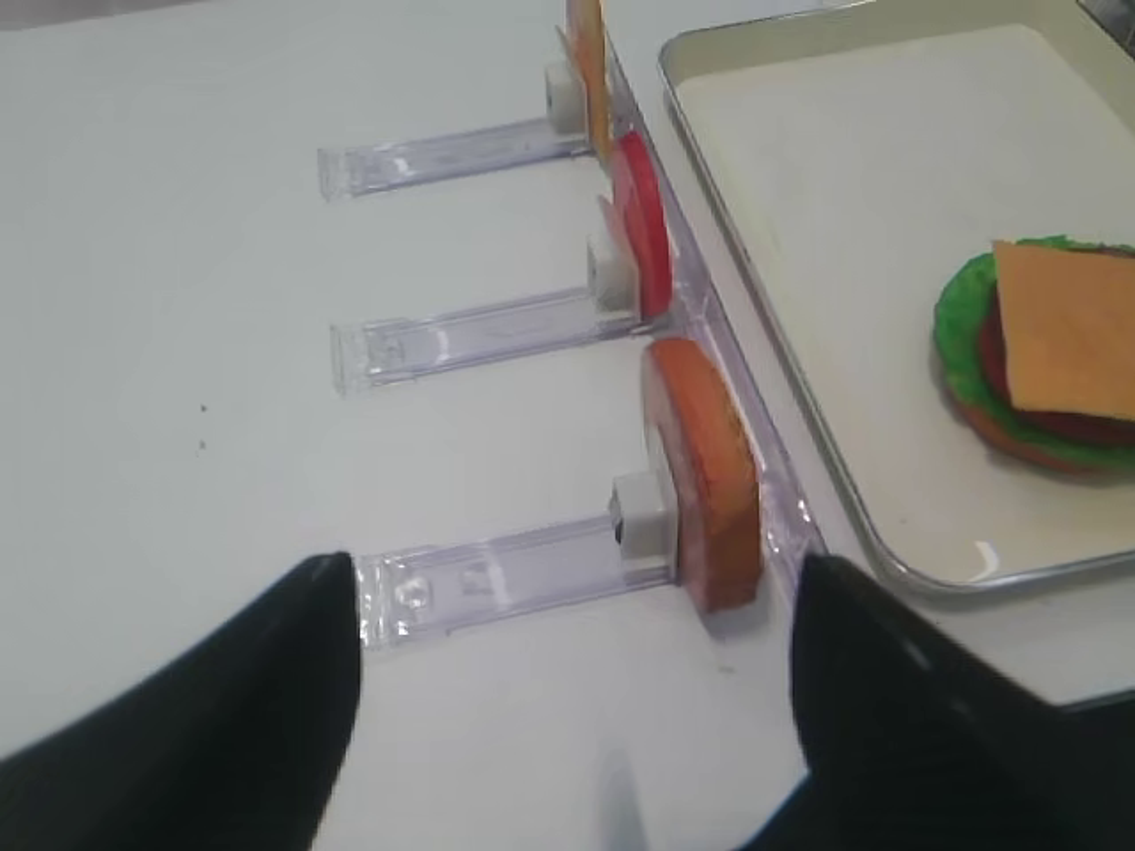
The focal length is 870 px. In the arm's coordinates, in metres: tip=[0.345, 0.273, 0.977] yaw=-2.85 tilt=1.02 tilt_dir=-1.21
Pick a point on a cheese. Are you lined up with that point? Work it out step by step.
Cheese: at (1066, 300)
Going straight down, the gripper lands at: (633, 845)
Offset right in the image ≈ 0.182 m
Offset up in the image ≈ 0.183 m
Image right, in the arm's axes = (cos(yaw), sin(yaw)) = (cos(-2.85), sin(-2.85)) = (-0.958, -0.287)
Image up, in the arm's axes = (-sin(yaw), cos(yaw)) = (0.287, -0.958)
Move = offset right * image right + offset up * image up = 0.182 * (-0.958, -0.287) + 0.183 * (0.287, -0.958) = (-0.122, -0.228) m
Target = tip + move = (0.345, 0.273) + (-0.122, -0.228) = (0.223, 0.045) m
Distance to move = sqrt((-0.122)^2 + (-0.228)^2) = 0.259 m
Lined up (within 0.02 m)? 0.259 >= 0.02, so no
